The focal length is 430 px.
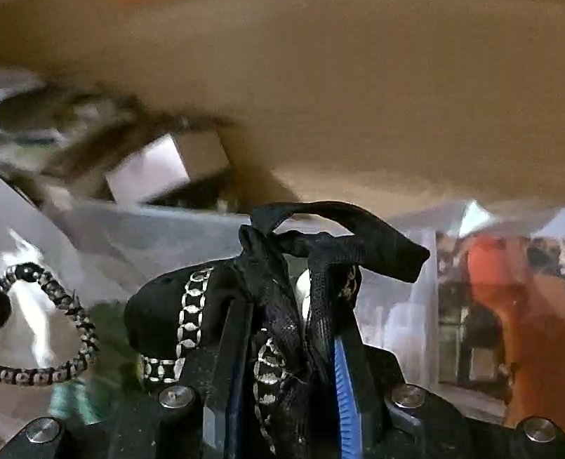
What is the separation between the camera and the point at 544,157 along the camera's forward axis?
0.907 ft

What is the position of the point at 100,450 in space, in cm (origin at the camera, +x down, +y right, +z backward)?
(4.2, -3.4, -6.8)

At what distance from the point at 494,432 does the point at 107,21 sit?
0.377 meters

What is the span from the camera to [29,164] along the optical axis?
0.875ft

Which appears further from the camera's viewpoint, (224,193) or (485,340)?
(224,193)

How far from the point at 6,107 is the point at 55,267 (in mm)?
127

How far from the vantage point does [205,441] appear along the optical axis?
70 mm

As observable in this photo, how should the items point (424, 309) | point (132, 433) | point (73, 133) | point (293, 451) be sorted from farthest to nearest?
point (73, 133) > point (424, 309) > point (293, 451) > point (132, 433)

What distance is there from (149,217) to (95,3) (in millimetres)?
201

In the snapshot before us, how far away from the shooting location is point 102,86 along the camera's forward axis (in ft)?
1.162

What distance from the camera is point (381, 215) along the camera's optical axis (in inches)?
13.82

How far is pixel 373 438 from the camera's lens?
2.75 inches

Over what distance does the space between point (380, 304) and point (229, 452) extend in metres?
0.223

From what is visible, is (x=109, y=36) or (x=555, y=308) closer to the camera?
(x=555, y=308)

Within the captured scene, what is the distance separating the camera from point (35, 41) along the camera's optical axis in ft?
1.129

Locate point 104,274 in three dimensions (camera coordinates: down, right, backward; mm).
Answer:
(35, -137, -316)

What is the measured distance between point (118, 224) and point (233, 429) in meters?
0.251

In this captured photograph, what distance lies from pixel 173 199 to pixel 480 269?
0.242 meters

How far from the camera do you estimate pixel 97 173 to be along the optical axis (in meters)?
0.311

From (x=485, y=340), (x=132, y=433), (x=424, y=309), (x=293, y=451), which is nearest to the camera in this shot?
(x=132, y=433)

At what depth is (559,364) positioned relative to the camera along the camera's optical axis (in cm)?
22.6

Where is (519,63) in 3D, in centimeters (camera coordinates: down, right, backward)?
(-11.0, 16.0, -24.5)

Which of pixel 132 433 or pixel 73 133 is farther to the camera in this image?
pixel 73 133
